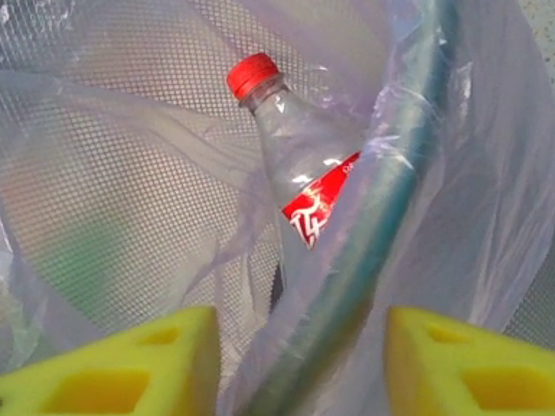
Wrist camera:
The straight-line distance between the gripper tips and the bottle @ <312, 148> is 22.7cm.
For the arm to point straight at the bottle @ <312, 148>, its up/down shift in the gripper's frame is 8.0cm down.
